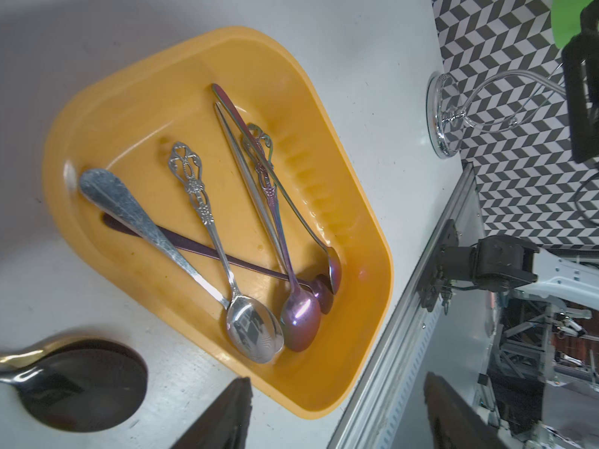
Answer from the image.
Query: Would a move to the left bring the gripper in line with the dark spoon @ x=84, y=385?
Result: Yes
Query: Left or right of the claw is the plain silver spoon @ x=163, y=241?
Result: Left
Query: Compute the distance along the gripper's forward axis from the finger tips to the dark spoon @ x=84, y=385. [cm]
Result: 2.9 centimetres
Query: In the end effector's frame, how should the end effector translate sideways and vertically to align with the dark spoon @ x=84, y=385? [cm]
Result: 13.6 centimetres to the left / 4.4 centimetres down
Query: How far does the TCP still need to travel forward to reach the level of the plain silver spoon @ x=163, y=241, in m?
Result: 0.090 metres
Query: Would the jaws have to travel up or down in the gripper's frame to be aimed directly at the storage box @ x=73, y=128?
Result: Up
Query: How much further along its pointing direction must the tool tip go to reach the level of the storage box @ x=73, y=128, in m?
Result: 0.051 metres
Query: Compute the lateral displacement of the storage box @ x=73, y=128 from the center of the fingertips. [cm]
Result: 10.4 centimetres to the left
